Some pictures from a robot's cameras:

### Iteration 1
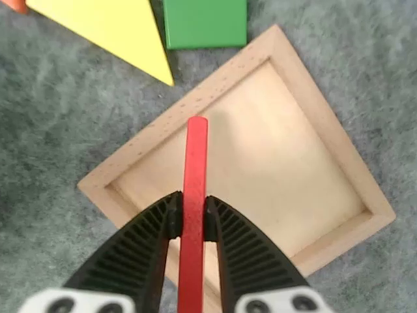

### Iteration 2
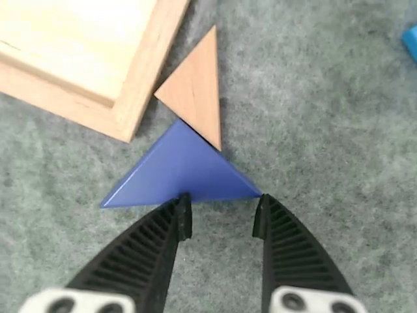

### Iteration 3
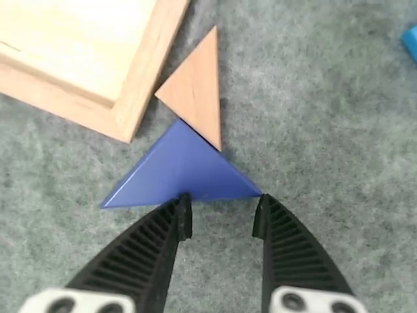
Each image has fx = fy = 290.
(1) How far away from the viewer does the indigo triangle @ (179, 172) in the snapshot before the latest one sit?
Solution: Approximately 11.5 centimeters.
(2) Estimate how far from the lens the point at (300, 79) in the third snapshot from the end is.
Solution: Roughly 13.9 centimeters from the viewpoint.
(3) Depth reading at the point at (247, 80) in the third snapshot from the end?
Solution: 14.5 centimeters.
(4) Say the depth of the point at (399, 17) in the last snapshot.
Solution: I'd say 12.6 centimeters.
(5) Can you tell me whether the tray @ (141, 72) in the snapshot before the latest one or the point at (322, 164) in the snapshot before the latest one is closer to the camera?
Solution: The tray @ (141, 72) in the snapshot before the latest one is closer to the camera.
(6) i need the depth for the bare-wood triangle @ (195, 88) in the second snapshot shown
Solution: 11.2 centimeters or so.
